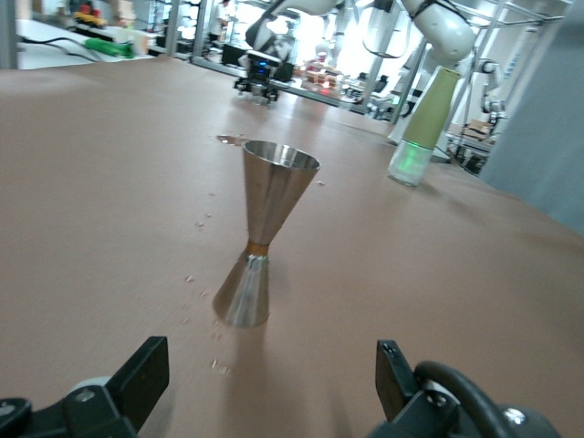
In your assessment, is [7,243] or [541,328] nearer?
[7,243]

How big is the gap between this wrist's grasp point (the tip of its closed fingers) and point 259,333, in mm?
78

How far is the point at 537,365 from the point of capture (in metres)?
0.298

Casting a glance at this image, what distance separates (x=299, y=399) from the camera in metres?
0.202

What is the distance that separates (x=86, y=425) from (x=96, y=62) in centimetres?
116.2

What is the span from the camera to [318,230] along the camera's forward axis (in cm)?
41.4

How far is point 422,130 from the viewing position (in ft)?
2.298

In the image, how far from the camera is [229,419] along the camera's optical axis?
0.179 meters

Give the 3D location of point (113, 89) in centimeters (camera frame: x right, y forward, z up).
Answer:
(-39.0, 75.6, 28.7)

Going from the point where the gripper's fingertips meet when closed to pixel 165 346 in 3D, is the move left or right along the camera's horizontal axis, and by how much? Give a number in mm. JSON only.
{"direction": "left", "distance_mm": 44}

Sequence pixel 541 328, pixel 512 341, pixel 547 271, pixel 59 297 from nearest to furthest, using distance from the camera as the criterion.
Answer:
pixel 59 297
pixel 512 341
pixel 541 328
pixel 547 271

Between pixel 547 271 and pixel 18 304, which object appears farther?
pixel 547 271

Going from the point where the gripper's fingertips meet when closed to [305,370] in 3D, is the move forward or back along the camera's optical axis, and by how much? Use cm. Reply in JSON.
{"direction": "forward", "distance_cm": 5.8}

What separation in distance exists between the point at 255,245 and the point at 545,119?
1.929 metres

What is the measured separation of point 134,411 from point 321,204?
0.395 m

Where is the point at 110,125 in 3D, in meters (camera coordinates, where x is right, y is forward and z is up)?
(-0.282, 0.539, 0.150)

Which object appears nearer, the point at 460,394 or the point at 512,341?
the point at 460,394

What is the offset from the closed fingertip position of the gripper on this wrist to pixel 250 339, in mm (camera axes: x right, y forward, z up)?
(-19, 68, -15)

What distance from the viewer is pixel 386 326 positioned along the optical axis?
28.8 cm

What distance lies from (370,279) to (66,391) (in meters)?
0.259

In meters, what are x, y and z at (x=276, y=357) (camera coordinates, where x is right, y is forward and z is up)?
(-0.012, 0.225, -0.086)

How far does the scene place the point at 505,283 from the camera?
0.432 meters

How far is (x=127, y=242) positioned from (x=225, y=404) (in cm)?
16.4

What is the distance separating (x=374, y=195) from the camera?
0.608m

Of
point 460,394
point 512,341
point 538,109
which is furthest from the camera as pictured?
point 538,109

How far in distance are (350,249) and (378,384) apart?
253 millimetres

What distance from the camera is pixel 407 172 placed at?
73.6cm
